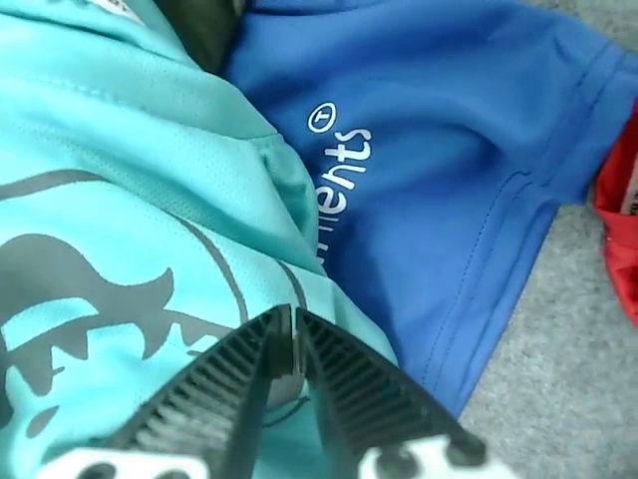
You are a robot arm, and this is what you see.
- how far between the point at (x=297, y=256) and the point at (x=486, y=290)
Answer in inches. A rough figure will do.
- about 3 inches
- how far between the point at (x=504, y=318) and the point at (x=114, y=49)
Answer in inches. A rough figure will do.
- about 7 inches
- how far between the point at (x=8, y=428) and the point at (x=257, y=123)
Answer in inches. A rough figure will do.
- about 5 inches
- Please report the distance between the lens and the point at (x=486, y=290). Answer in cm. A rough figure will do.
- about 18 centimeters
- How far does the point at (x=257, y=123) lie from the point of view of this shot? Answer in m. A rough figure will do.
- about 0.15 meters
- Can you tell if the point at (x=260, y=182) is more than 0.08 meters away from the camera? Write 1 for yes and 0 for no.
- 1
